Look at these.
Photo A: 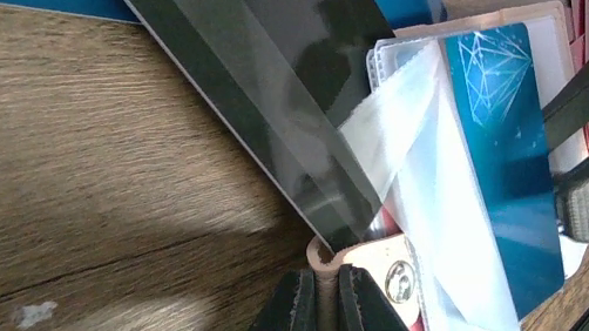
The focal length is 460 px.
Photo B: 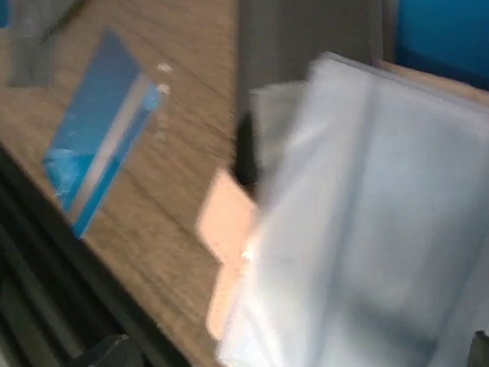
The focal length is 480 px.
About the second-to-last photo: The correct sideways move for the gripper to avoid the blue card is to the left.
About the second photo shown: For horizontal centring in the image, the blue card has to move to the right.
